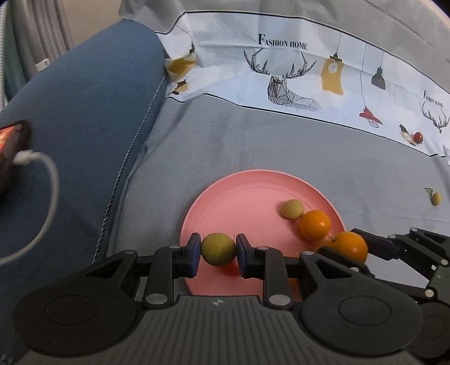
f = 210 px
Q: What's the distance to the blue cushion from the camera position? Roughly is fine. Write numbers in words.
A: seventeen centimetres
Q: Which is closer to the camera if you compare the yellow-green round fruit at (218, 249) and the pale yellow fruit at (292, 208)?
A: the yellow-green round fruit
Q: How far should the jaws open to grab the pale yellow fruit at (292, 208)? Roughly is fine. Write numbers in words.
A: three centimetres
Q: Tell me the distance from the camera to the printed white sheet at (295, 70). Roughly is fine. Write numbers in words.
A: forty-three centimetres
